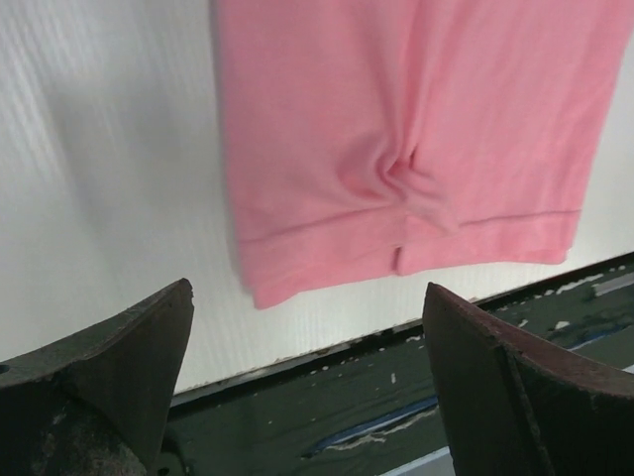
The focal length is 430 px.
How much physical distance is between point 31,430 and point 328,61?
163mm

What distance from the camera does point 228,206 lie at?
0.622 feet

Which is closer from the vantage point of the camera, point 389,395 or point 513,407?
point 513,407

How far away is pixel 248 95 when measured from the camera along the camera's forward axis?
0.173 metres

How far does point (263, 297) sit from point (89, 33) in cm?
13.2

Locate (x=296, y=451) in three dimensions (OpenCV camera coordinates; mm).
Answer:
(-13, 137, 272)

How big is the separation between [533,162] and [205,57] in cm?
18.6

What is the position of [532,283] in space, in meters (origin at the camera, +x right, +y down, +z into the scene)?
(0.147, 0.031, 0.292)

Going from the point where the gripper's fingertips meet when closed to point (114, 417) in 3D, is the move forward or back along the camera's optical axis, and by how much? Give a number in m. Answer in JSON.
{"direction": "back", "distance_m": 0.062}

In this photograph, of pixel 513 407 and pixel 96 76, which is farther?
pixel 96 76

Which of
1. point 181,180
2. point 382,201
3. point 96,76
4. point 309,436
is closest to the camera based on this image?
point 96,76

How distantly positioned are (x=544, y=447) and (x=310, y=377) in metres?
0.189

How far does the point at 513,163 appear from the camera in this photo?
23.9 cm

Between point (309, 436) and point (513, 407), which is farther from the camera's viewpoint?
point (309, 436)

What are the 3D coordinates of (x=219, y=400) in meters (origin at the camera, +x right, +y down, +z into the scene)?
(-0.054, 0.090, 0.235)

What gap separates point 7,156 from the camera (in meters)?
0.151

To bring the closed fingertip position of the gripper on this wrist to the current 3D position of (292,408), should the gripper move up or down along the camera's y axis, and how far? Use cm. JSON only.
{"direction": "down", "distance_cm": 8.3}

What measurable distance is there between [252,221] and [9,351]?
119 mm

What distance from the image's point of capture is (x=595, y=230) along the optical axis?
293 mm

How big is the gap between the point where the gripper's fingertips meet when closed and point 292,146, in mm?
71

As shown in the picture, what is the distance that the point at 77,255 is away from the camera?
174mm

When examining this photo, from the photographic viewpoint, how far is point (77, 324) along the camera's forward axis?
18.7 centimetres

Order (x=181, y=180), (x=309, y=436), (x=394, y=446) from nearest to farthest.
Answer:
(x=181, y=180)
(x=309, y=436)
(x=394, y=446)

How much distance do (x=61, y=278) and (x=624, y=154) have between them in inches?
12.75

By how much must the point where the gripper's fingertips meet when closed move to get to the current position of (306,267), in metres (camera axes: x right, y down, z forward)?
(-0.001, -0.004, 0.067)

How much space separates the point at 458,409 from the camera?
0.369 ft

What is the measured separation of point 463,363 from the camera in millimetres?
109
